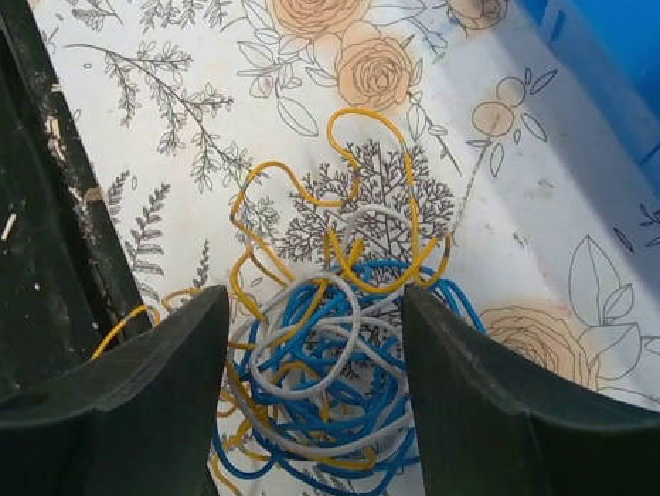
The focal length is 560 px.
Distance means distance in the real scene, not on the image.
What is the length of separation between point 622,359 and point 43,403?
5.80 inches

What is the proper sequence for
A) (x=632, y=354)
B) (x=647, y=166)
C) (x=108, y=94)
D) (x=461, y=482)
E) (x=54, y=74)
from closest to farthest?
1. (x=461, y=482)
2. (x=647, y=166)
3. (x=632, y=354)
4. (x=108, y=94)
5. (x=54, y=74)

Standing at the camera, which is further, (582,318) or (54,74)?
(54,74)

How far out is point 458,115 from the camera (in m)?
0.18

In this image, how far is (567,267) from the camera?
6.45 inches

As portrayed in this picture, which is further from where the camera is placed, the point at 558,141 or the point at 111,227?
the point at 111,227

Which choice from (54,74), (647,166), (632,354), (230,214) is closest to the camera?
(647,166)

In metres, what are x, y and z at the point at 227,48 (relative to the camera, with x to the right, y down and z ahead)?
(-0.039, -0.075, 0.207)

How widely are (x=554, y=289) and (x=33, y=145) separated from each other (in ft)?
0.72

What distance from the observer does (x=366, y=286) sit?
17.9cm

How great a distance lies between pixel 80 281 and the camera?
22.5 cm

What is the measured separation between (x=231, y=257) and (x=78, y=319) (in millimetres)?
75

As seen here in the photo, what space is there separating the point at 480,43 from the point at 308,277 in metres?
0.09

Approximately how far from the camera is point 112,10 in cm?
22.6

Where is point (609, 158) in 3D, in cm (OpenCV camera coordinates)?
(8.2, -2.6, 16.3)

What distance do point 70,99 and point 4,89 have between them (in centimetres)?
4.8

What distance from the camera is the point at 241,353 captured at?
19.2 cm

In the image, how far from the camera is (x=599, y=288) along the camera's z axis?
161 millimetres

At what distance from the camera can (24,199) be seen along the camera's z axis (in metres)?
0.24

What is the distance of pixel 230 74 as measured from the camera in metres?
0.20

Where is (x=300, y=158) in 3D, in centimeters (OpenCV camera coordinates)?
(-1.0, -3.1, 19.3)

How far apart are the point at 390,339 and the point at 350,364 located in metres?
0.02

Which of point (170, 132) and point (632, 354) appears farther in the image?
point (170, 132)
